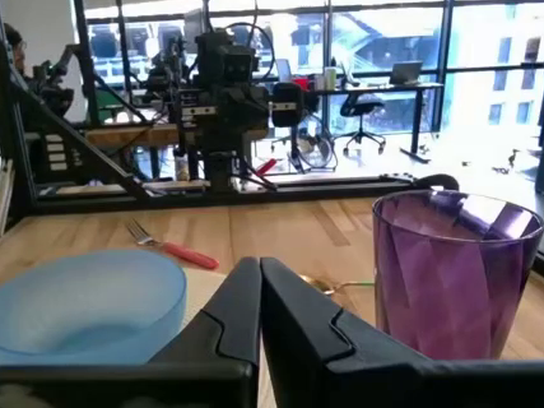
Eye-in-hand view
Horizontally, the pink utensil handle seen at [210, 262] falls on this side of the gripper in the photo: left
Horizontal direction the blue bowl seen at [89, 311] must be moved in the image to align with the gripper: right.
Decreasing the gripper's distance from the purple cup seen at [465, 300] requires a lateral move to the right.
